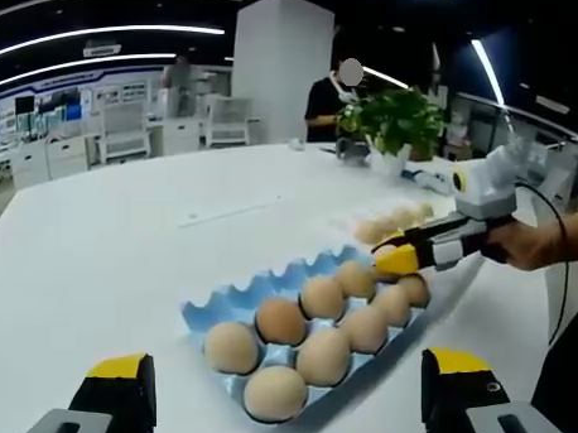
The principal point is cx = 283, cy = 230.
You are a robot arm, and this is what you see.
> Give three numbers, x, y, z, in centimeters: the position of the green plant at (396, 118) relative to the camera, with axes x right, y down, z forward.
(36.1, -36.2, 75.5)
